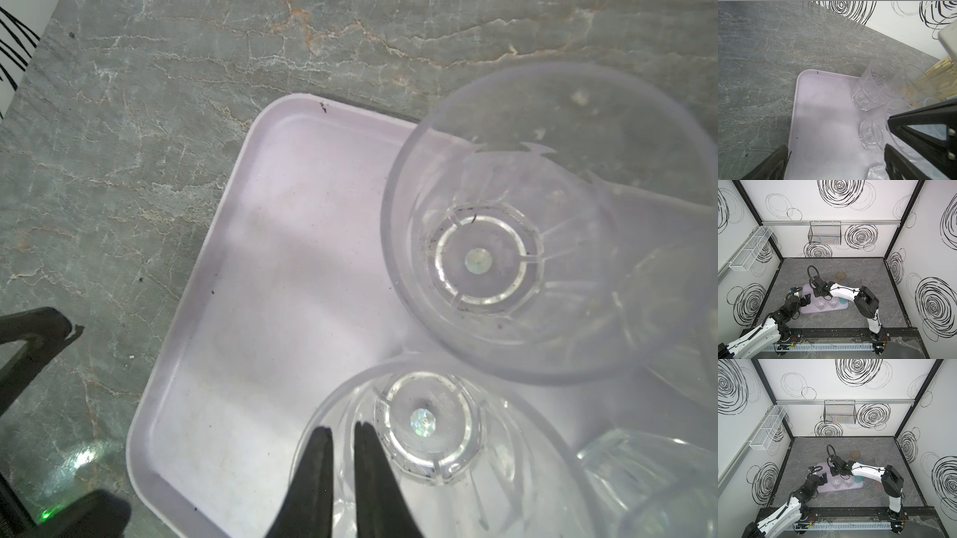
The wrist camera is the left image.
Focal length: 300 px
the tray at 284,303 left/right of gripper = left
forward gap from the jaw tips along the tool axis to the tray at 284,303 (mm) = 104
